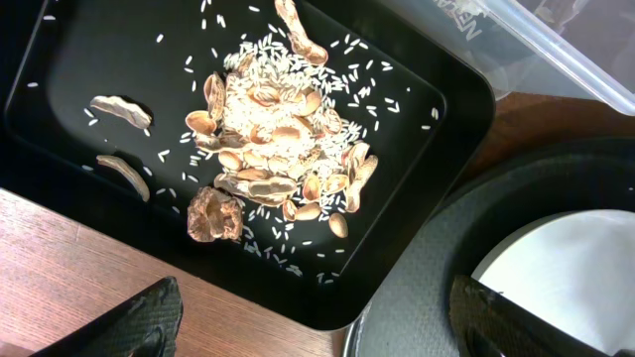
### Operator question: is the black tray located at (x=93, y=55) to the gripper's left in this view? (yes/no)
Yes.

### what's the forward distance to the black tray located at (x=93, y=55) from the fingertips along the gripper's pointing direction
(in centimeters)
13.8 centimeters.

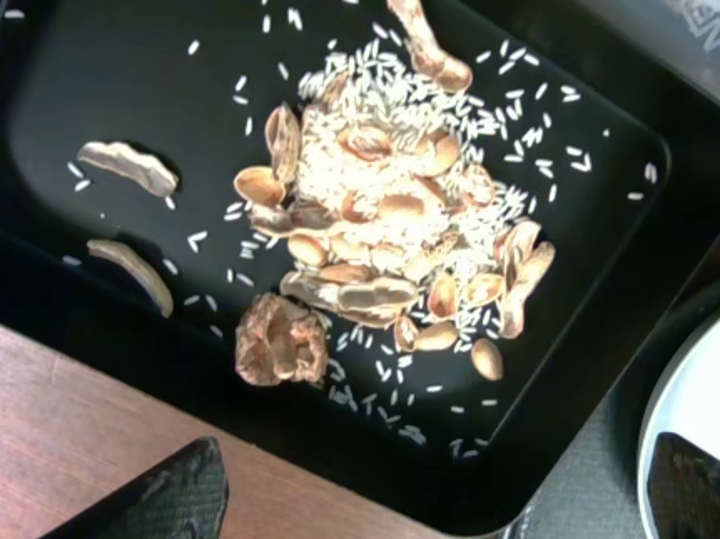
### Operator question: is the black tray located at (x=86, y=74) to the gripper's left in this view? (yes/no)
Yes.

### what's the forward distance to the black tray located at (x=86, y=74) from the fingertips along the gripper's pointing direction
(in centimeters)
14.1 centimeters.

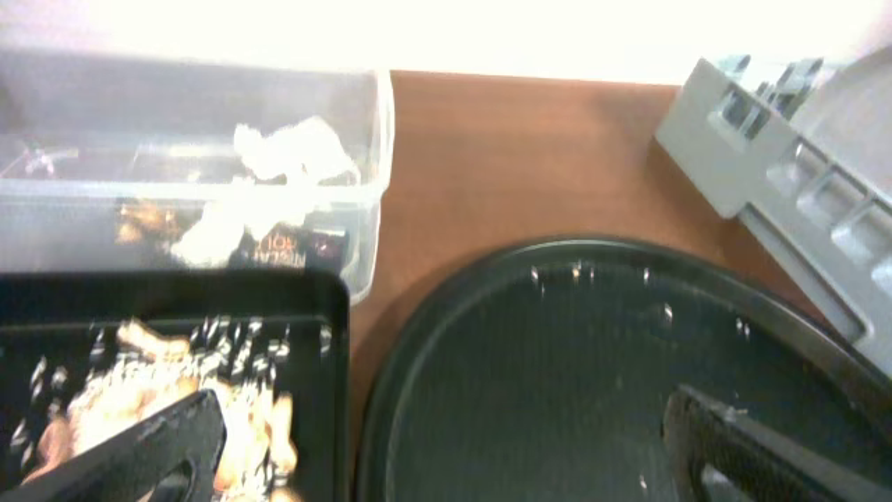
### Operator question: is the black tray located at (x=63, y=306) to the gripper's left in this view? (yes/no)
Yes.

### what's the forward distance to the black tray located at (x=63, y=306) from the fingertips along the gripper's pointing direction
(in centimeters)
15.9 centimeters.

